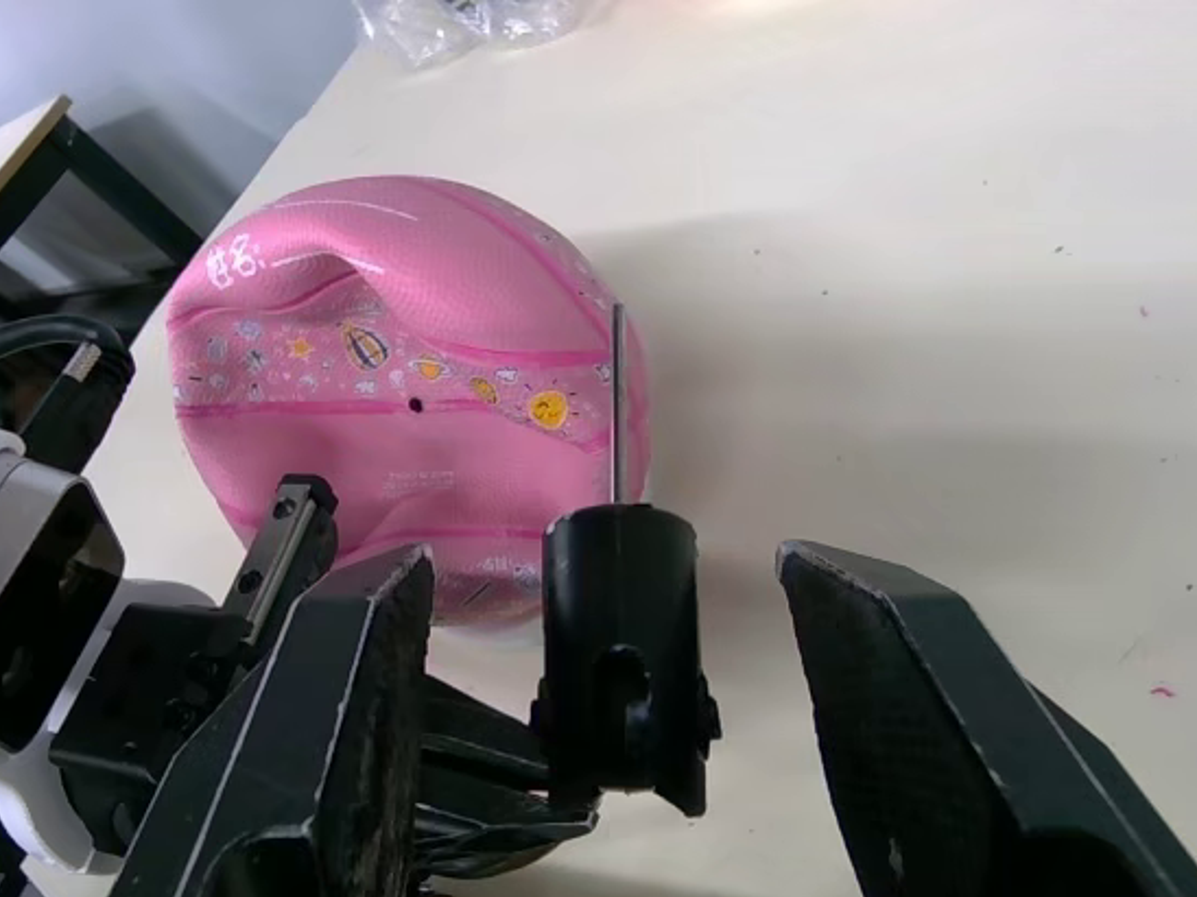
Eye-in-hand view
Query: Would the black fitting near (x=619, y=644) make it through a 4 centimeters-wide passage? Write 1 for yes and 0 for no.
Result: 1
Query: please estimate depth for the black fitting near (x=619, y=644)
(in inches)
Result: About 3.8 inches.
